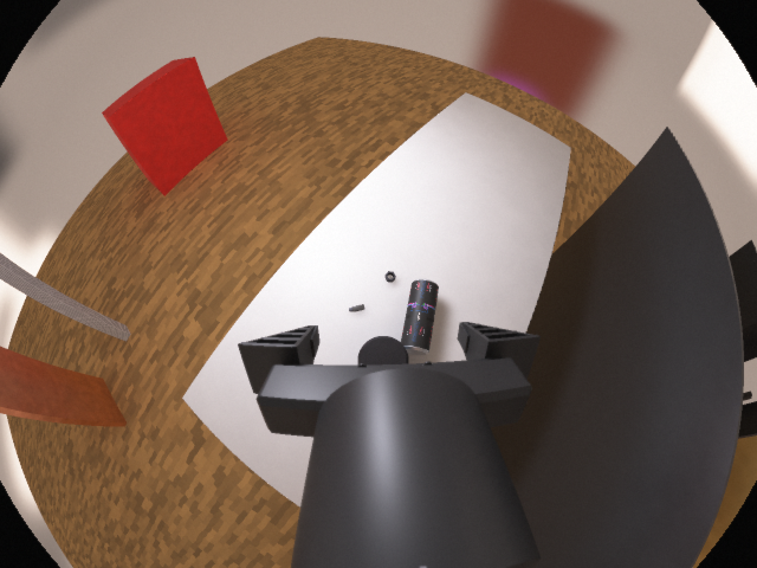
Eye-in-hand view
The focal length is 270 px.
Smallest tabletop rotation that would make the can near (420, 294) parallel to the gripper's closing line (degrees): 77 degrees
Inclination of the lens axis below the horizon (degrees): 66 degrees
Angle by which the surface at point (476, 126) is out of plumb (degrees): 90 degrees
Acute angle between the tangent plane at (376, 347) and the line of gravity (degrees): 89 degrees
